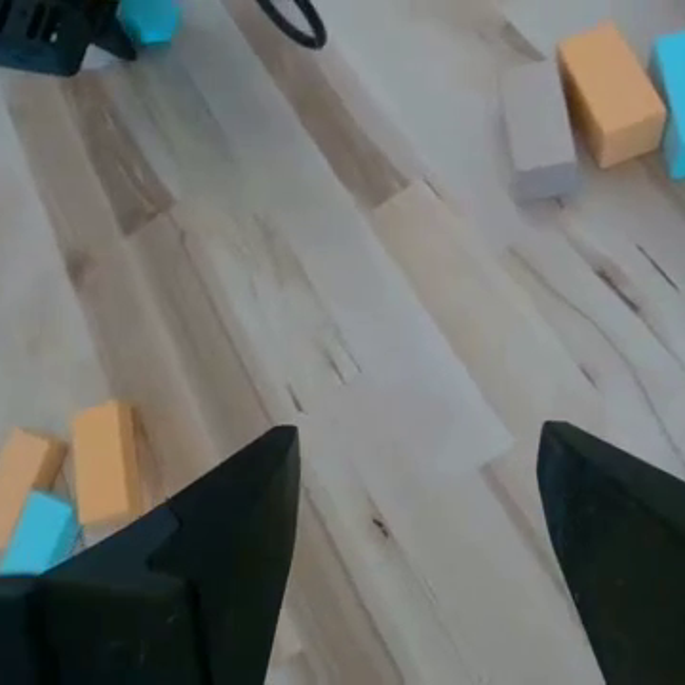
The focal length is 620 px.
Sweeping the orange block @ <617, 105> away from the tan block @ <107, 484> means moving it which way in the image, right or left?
right
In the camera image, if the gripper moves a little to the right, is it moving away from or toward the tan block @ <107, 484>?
away from
